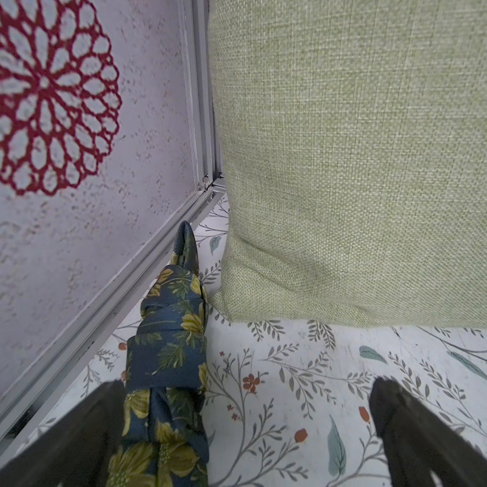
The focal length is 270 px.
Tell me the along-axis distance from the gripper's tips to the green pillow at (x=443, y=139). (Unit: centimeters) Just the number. 7.2
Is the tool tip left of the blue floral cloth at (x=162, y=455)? no
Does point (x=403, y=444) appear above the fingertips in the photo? no
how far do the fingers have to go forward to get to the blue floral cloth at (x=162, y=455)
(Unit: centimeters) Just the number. 3.2
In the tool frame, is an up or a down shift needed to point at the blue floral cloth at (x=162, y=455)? down
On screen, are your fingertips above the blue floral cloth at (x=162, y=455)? yes
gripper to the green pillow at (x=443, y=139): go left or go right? right
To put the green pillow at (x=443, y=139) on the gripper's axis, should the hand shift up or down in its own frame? up
